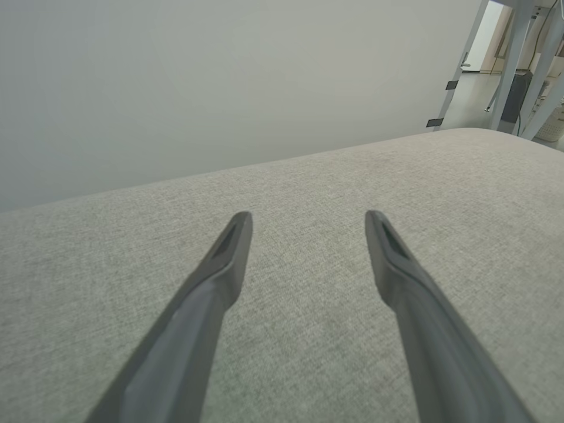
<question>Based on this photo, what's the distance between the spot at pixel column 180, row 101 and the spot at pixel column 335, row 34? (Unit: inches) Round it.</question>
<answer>That's roughly 11 in.</answer>
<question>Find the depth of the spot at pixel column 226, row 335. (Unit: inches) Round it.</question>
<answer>It's about 4 in away.</answer>
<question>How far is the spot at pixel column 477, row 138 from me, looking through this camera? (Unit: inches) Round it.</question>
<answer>Looks like 16 in.</answer>
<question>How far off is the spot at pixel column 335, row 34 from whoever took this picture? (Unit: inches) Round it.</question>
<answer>About 18 in from the camera.</answer>
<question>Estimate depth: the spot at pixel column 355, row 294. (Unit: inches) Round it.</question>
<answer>5 in.</answer>
